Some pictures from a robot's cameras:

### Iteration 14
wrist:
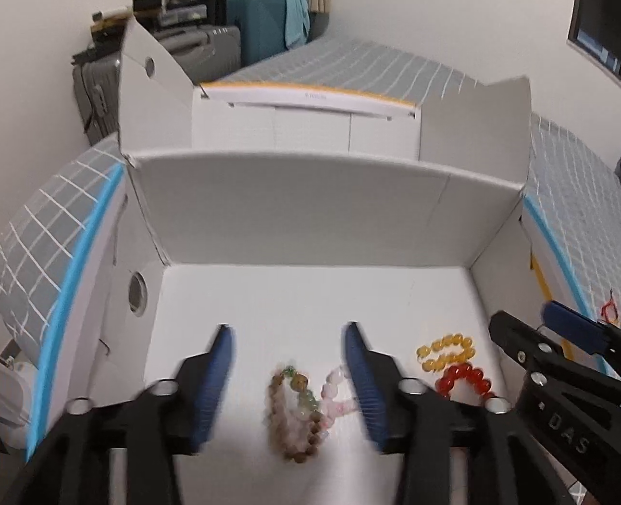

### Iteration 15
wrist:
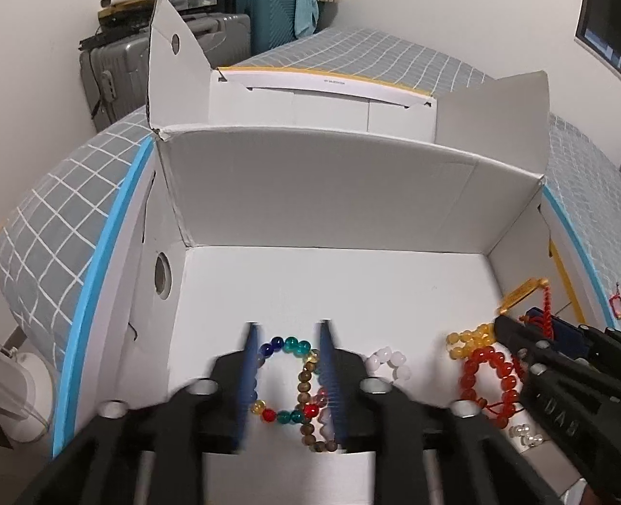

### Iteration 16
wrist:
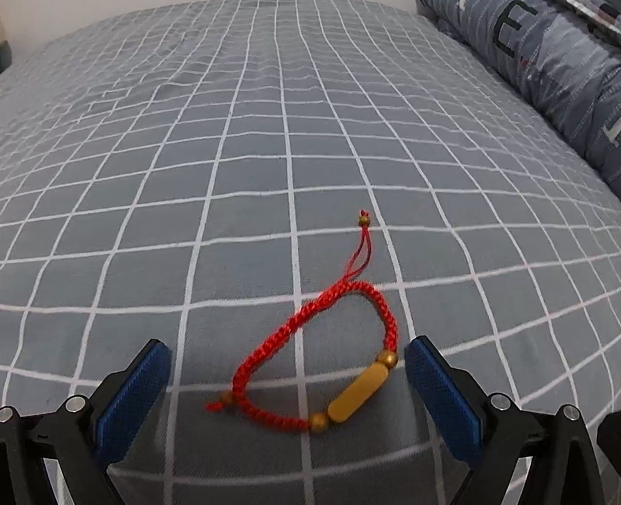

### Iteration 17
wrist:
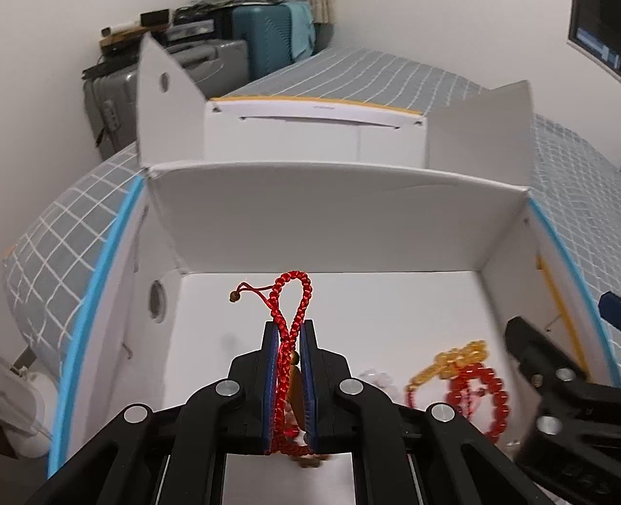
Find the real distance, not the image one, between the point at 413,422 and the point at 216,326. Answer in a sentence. It comes to 0.203 m.
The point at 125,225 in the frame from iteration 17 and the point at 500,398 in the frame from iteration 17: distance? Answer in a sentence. It comes to 0.323 m.
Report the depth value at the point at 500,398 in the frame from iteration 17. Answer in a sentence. It's 0.201 m away.
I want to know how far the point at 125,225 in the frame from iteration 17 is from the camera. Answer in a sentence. It's about 0.151 m away.
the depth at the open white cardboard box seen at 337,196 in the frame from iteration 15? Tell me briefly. 0.222 m.
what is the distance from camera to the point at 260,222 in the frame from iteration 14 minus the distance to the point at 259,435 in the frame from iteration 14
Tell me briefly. About 0.049 m further away.
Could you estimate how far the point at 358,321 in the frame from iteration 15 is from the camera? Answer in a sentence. I'd say 0.232 m.
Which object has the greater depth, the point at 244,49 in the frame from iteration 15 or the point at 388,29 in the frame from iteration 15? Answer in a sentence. It would be the point at 388,29 in the frame from iteration 15.
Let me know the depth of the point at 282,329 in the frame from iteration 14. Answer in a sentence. The camera is 0.233 m from the point at 282,329 in the frame from iteration 14.
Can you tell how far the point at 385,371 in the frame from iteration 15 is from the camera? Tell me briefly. Somewhere near 0.206 m.
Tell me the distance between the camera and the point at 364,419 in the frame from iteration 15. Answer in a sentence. The camera is 0.066 m from the point at 364,419 in the frame from iteration 15.
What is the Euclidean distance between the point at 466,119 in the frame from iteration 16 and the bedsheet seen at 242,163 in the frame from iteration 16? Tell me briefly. Looks like 0.284 m.
